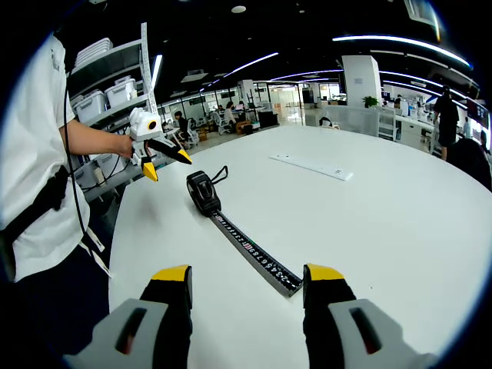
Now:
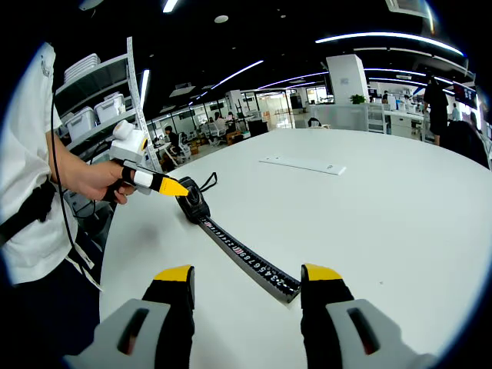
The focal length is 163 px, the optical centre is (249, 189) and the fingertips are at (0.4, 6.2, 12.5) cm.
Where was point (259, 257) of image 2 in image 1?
[266, 253]
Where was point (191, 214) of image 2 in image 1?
[203, 207]
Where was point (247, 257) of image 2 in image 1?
[256, 253]
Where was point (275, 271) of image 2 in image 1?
[280, 268]
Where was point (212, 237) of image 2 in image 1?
[223, 231]
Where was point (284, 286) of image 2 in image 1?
[287, 282]
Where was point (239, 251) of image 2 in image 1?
[248, 247]
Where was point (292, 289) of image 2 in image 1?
[294, 285]
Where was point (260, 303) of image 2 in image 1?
[265, 295]
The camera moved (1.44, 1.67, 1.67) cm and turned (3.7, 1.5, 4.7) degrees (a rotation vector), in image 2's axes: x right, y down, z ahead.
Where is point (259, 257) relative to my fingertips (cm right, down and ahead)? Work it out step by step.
In image 1: (266, 253)
Lens distortion: small
Corrected for the turn = (266, 253) rotated by (-3.7, -1.5, -4.7) degrees = (268, 264)
Disparity in x = 268 − 259 = 9 px, too small to triangulate
Depth by eye ≈ 19.6 cm
Right of the camera ≈ 1.3 cm
Down from the camera ≈ 8.6 cm
From the fingertips = (right, down, depth) − fingertips = (1.3, 8.6, 19.6) − (0.4, 6.2, 12.5) = (0.9, 2.4, 7.1) cm
Between the fingers? no
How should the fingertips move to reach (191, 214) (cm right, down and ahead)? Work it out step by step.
In image 1: (203, 207)
Lens distortion: small
Corrected for the turn = (203, 207) rotated by (-3.7, -1.5, -4.7) degrees = (200, 222)
Disparity in x = 200 − 191 = 9 px, too small to triangulate
Depth by eye ≈ 30.0 cm
Right of the camera ≈ -11.3 cm
Down from the camera ≈ 4.7 cm
From the fingertips = (right, down, depth) − fingertips = (-11.3, 4.7, 30.0) − (0.4, 6.2, 12.5) = (-11.7, -1.5, 17.5) cm
Between the fingers? no
